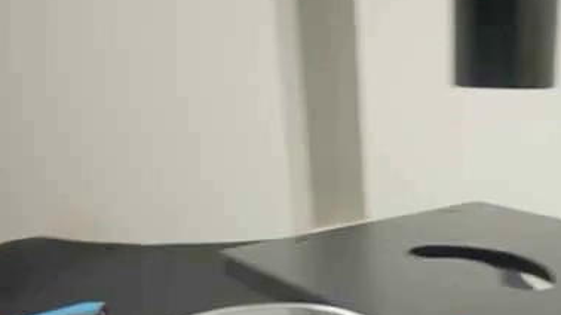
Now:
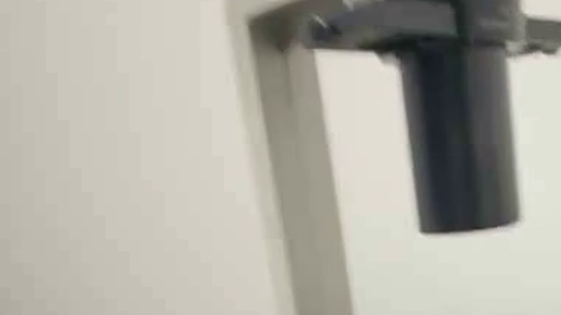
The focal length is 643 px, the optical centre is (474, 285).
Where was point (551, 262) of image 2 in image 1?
[559, 157]
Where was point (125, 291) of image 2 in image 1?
[110, 150]
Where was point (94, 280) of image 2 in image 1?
[78, 133]
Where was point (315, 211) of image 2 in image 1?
[335, 63]
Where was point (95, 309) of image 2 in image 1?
[78, 164]
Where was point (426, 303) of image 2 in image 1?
[426, 189]
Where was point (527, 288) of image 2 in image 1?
[531, 182]
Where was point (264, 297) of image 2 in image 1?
[253, 174]
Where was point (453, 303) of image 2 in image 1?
[453, 191]
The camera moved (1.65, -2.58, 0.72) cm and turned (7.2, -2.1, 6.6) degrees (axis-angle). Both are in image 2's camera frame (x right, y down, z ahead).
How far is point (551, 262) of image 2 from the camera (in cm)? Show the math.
In image 1: (559, 157)
Lens distortion: small
Without the rotation = (559, 157) rotated by (-7.2, 2.1, -6.6) degrees = (571, 229)
Shift in y = 229 - 262 = -33 px
Pixels from centre = 229 - 285 = -56 px
Depth = (focal length * move down - pixels from centre * move ahead) / shift = (643 * (-2.58) - (-56) * 0.72) / (-33) = (-1658.94 - (-40.32)) / (-33) = -1618.62 / (-33) = 49.0 cm
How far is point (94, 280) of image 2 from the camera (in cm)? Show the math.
In image 1: (78, 133)
Lens distortion: too large to triangulate
Depth by eye ≈ 99.1 cm
